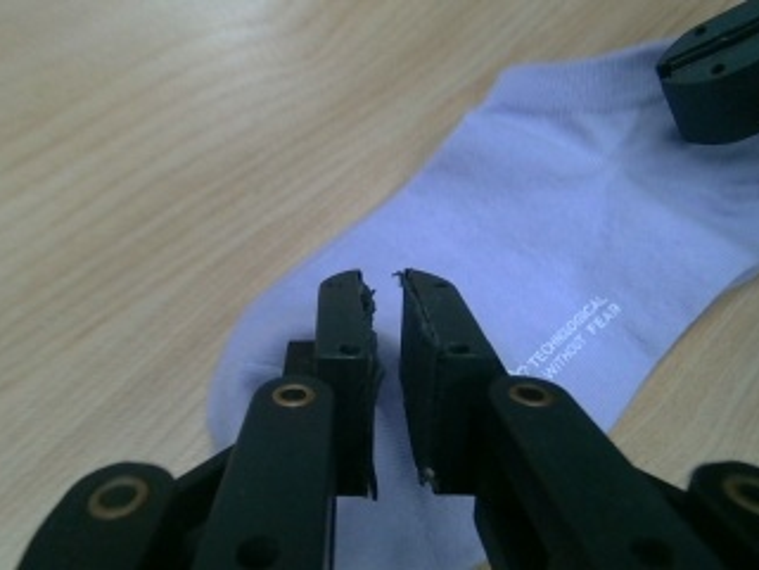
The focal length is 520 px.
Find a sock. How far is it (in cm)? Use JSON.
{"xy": [589, 222], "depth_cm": 15.0}
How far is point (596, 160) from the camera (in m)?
0.161
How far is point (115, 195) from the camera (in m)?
0.156
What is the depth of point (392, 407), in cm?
11.0
